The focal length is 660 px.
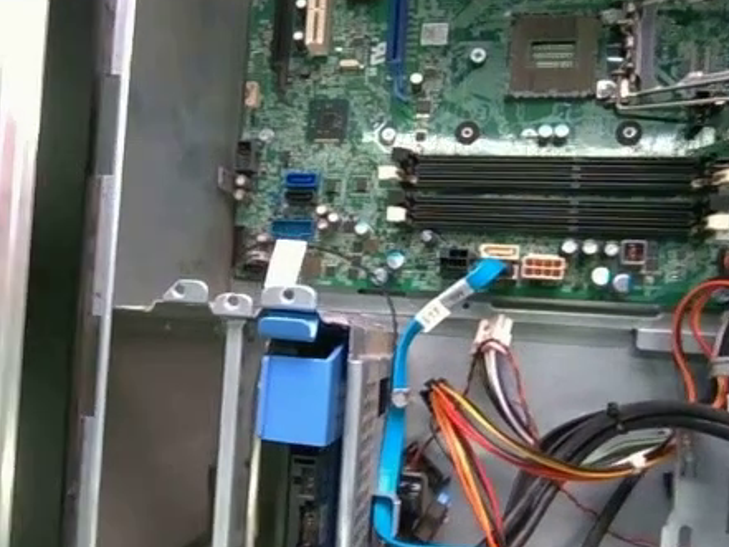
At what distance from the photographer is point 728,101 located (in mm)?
308

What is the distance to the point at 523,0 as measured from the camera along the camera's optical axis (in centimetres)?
34.0

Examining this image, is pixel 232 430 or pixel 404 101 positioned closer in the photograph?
pixel 232 430

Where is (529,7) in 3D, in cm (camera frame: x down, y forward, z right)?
(-13.0, 33.9, 8.1)

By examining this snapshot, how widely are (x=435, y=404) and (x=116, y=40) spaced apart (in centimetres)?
19.1

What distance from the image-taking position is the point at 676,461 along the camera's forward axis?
0.874ft

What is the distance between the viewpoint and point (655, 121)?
32.3 cm

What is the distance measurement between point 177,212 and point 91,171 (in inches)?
3.77

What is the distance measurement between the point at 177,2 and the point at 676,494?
0.970 ft

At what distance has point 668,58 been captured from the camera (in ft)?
1.063

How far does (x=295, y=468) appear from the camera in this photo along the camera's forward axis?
0.198 m

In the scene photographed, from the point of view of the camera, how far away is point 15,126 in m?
0.406

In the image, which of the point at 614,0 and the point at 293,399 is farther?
the point at 614,0

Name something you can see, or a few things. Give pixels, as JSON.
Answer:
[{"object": "light blue flat data cable", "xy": [392, 458]}]

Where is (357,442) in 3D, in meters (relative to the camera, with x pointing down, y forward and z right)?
(0.053, 0.204, -0.002)

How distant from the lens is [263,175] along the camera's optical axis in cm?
35.4

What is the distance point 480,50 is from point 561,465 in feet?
0.667
